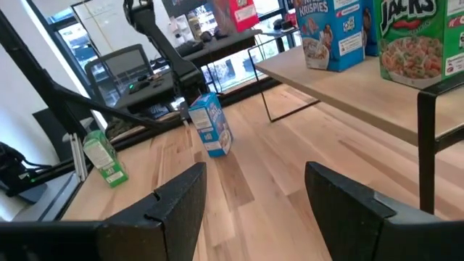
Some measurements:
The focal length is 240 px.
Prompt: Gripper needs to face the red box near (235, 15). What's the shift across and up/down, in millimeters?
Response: 13 mm left / 94 mm up

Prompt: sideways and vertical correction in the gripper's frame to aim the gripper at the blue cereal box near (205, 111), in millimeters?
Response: 73 mm left / 72 mm down

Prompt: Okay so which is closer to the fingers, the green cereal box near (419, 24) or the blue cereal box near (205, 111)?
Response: The green cereal box

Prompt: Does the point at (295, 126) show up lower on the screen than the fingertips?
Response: No

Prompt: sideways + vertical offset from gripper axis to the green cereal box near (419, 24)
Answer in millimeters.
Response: 131 mm right / 70 mm up

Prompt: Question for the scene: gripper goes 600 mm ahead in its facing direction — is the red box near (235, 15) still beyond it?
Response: No

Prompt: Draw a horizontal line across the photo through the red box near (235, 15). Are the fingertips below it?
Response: Yes

